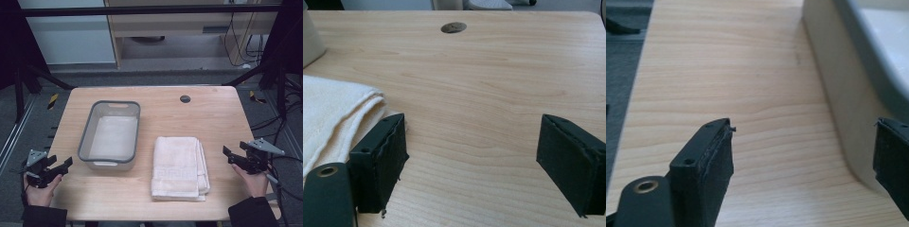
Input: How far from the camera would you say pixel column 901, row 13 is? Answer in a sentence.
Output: Measured from the camera, pixel column 901, row 13 is 12.7 inches away.
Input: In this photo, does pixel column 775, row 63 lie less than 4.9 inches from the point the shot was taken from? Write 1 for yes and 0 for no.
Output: 0
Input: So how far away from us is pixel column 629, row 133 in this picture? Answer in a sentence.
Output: Pixel column 629, row 133 appears at a camera distance of 7.4 inches.
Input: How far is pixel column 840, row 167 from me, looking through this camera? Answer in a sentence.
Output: In this image, the depth of pixel column 840, row 167 is roughly 7.1 inches.
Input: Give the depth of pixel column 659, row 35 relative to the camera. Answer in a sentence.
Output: The camera's distance to pixel column 659, row 35 comes out to 10.3 inches.
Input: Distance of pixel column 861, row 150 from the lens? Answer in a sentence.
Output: Seen from the camera, pixel column 861, row 150 lies at a depth of 6.3 inches.
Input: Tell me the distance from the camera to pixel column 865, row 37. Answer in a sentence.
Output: In camera coordinates, pixel column 865, row 37 has a depth of 5.3 inches.
